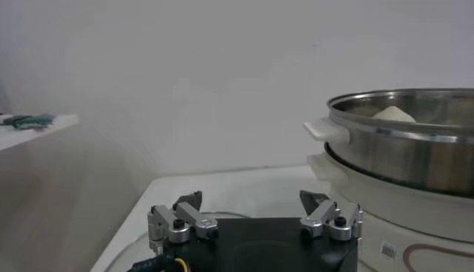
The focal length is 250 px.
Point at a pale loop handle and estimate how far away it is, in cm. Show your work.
Position in the image: (326, 131)
Edge pixels: (307, 130), (348, 130)
Size in pixels = 348 - 307 = 41 px
True size ~ 5.4 cm
Depth = focal length * true size / size in pixels = 250 * 5.4 / 41 = 32.9 cm
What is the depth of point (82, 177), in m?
0.70
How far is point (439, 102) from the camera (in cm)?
44.4
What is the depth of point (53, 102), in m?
0.63
